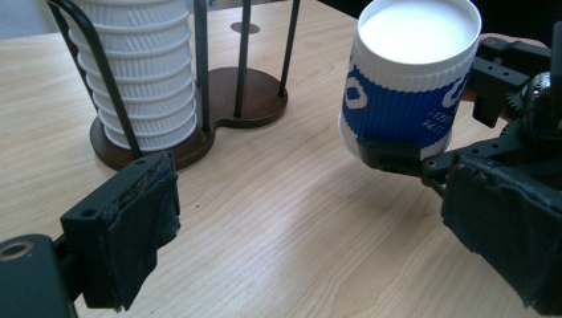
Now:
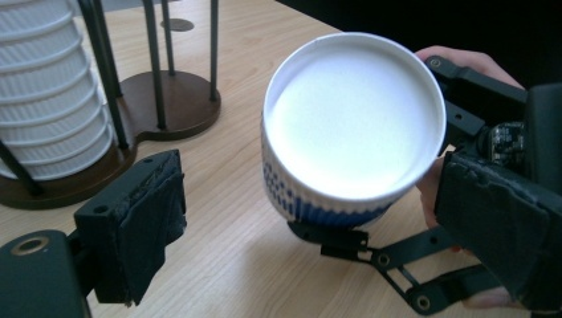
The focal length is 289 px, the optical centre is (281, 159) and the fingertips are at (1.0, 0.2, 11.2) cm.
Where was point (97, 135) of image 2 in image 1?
[188, 117]
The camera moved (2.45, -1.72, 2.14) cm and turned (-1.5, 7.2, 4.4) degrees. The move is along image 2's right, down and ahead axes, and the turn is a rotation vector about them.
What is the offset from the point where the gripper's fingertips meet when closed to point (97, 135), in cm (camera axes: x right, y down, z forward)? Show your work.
In image 1: (188, 117)
Lens distortion: small
Without the rotation = (188, 117) rotated by (1.5, -7.2, -4.4) degrees = (142, 116)
Shift in x = 142 - 97 = 45 px
Pixels from centre = 142 - 281 = -139 px
Depth = (focal length * move right - pixels from centre * move ahead) / shift = (289 * 2.45 - (-139) * 2.14) / 45 = (708.05 - (-297.46)) / 45 = 1005.51 / 45 = 22.3 cm
Right of the camera ≈ -14.4 cm
Down from the camera ≈ -1.8 cm
From the fingertips = (right, down, depth) - fingertips = (-14.4, -1.8, 22.3) - (1.0, 0.2, 11.2) = (-15.4, -2.0, 11.1) cm
Is that point where the fingertips would close? no
